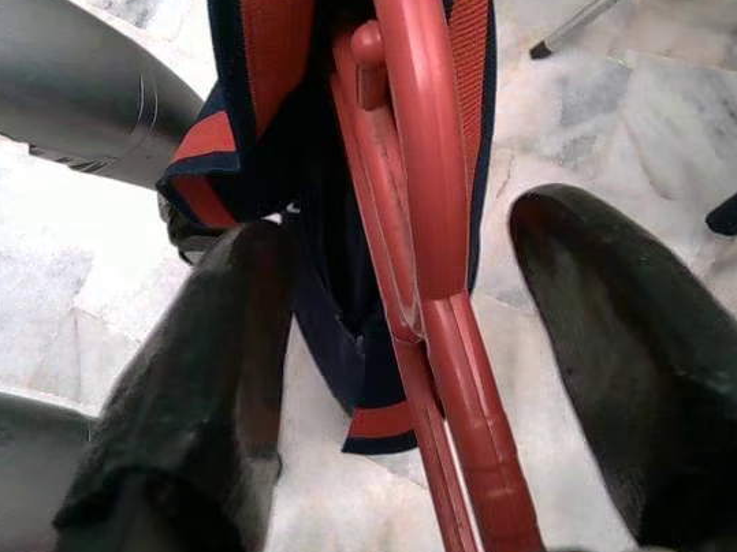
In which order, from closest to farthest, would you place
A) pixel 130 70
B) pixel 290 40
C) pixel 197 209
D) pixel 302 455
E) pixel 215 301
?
pixel 215 301 < pixel 290 40 < pixel 197 209 < pixel 130 70 < pixel 302 455

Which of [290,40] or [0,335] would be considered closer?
[290,40]

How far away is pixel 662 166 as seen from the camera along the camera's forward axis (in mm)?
961

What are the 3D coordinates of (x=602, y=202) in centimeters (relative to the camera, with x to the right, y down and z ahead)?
(3.8, -1.2, 9.1)

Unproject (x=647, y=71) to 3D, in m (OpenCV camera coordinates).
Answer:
(0.514, -0.376, 1.021)

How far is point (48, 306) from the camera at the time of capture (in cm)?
91.6

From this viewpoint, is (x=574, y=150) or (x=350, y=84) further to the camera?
(x=574, y=150)

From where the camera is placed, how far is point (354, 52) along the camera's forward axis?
108 mm

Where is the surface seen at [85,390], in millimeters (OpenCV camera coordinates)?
(-444, 180, 864)

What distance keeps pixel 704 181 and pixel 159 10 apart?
104.8 centimetres

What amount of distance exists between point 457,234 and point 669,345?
0.112ft

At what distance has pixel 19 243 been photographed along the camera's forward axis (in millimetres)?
959

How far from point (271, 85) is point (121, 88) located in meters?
0.221

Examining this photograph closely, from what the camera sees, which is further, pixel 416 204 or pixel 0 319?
pixel 0 319

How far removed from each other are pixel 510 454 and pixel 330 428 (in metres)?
0.764

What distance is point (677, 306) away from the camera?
6.3cm

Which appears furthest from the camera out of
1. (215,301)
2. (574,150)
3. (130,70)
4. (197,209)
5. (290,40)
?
(574,150)

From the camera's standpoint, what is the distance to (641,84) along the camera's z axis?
39.87 inches

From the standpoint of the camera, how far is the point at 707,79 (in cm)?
101.6

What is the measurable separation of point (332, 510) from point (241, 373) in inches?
30.99

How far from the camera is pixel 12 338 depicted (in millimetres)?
904

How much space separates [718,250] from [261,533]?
3.383 ft

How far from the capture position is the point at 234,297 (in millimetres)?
71
